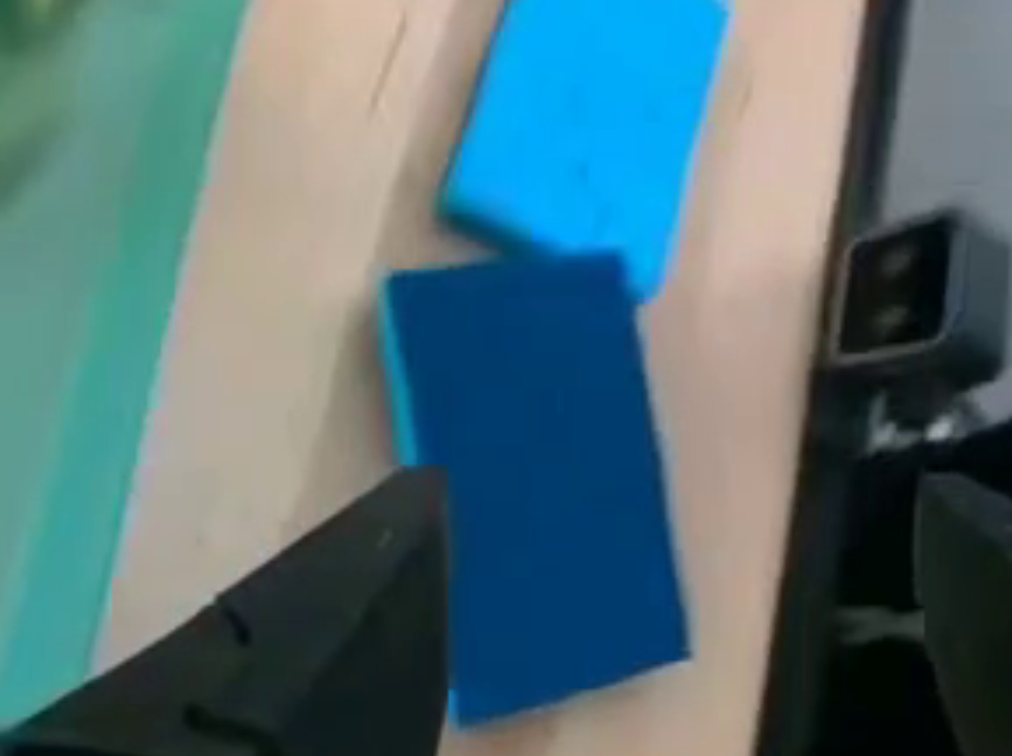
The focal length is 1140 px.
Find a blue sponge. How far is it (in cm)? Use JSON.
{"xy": [513, 348], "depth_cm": 29.2}
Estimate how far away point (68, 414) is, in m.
0.25
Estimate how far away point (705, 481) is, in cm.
34.3
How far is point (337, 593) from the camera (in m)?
0.08
